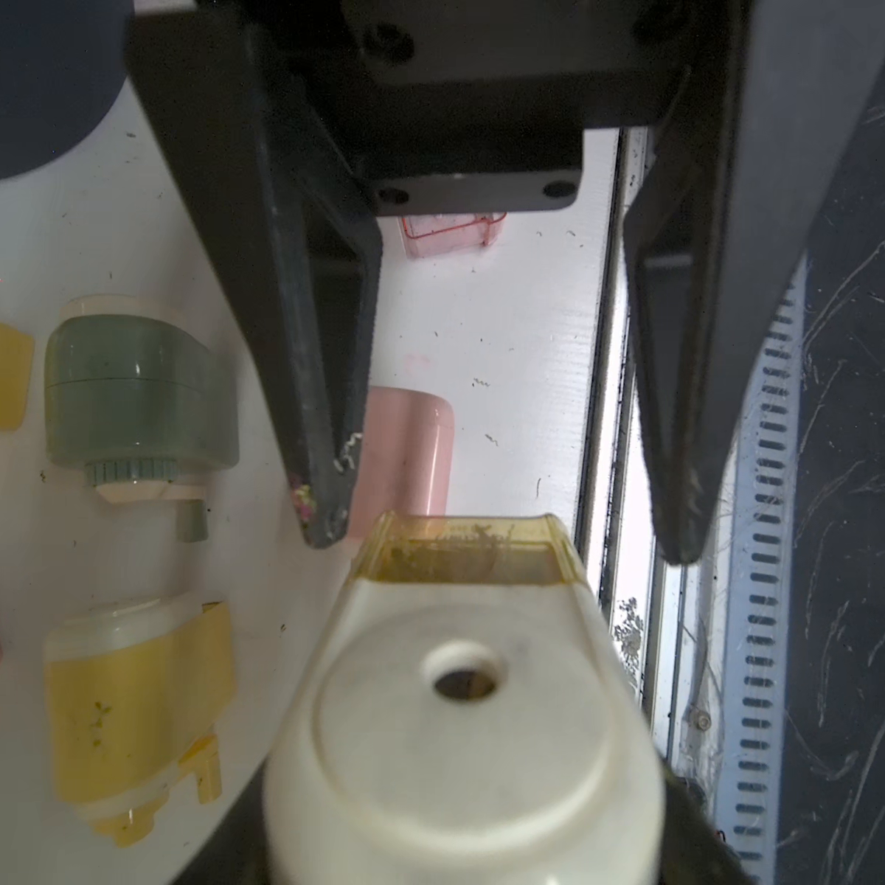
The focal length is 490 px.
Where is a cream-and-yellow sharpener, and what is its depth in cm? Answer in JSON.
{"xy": [139, 668], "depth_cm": 19.3}
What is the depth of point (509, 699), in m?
0.063
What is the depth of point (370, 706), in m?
0.062
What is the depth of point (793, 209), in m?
0.065
